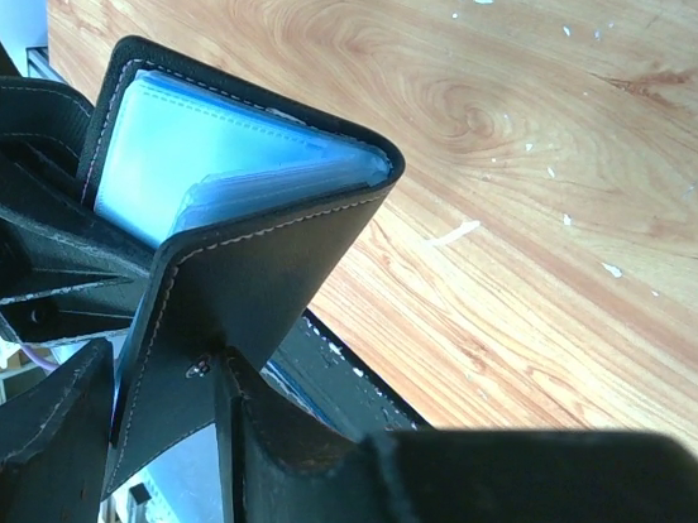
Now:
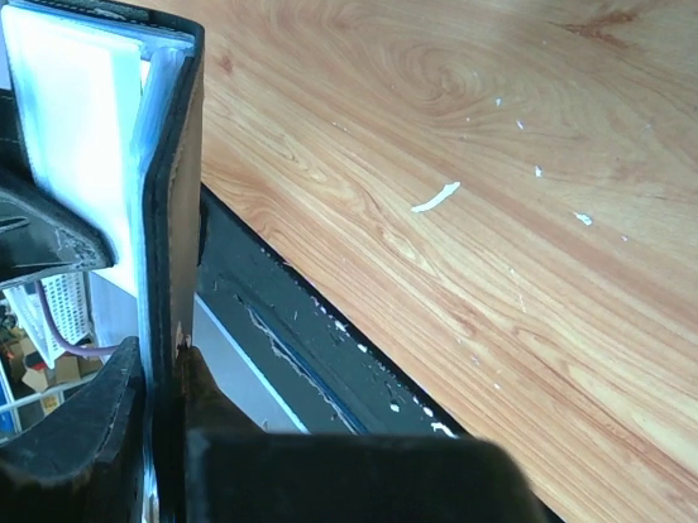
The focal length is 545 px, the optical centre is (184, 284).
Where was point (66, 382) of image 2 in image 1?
[6, 370]
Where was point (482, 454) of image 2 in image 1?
on the gripper
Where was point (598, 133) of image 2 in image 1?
[636, 189]
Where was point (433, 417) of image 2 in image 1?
hidden
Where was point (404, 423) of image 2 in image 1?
hidden
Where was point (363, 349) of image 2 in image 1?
[359, 373]
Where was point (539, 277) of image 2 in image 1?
[559, 321]
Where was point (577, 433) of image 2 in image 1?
hidden
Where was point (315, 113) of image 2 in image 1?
hidden
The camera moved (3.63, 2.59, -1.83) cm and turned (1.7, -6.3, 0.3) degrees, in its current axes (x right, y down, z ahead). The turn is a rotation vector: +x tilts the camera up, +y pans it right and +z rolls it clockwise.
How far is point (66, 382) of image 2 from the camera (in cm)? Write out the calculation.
In image 1: (6, 370)
Lens distortion: small
Without the rotation = (6, 370) rotated by (-1.7, 6.3, -0.3) degrees = (70, 385)
Disparity in x = 70 - 66 = 4 px, too small to triangulate
Depth ~ 451.0 cm
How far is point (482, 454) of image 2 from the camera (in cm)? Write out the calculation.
In image 1: it moves with the camera, so can't triangulate
Depth ~ 3.4 cm
